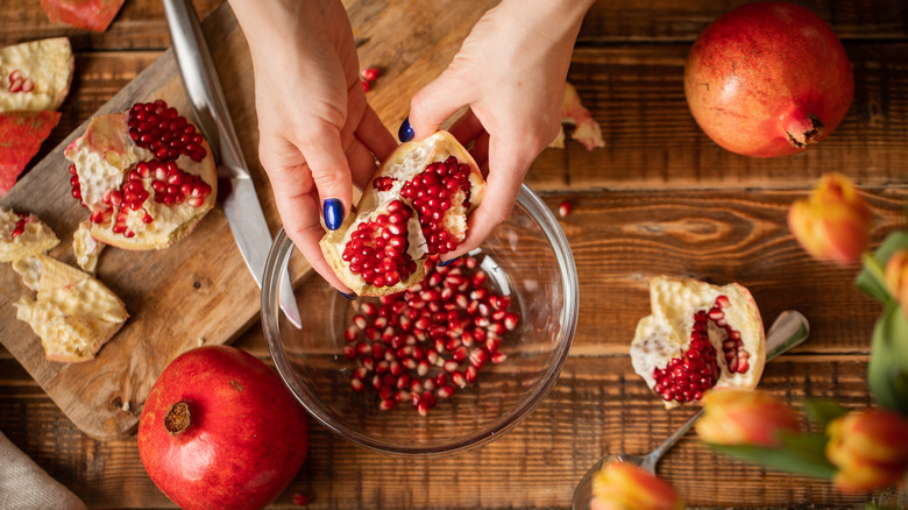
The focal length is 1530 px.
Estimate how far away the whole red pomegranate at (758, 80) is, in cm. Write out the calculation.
Edges: (683, 80), (854, 80)
True span ≈ 9.7 cm
Apparent span = 854 - 683 = 171 px
Depth = focal length × true span / apparent span = 1530 × 9.7 / 171 = 86.8 cm
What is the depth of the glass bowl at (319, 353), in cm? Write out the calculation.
Edges: (261, 319), (578, 319)
True span ≈ 18.6 cm
Apparent span = 578 - 261 = 317 px
Depth = focal length × true span / apparent span = 1530 × 18.6 / 317 = 89.8 cm
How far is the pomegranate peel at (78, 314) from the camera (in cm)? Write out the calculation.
Edges: (35, 257), (122, 326)
True span ≈ 6.5 cm
Apparent span = √((122 - 35)² + (326 - 257)²) = 111 px
Depth = focal length × true span / apparent span = 1530 × 6.5 / 111 = 89.6 cm
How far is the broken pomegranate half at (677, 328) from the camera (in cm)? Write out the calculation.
Edges: (630, 344), (765, 343)
True span ≈ 7.9 cm
Apparent span = √((765 - 630)² + (344 - 343)²) = 135 px
Depth = focal length × true span / apparent span = 1530 × 7.9 / 135 = 89.5 cm
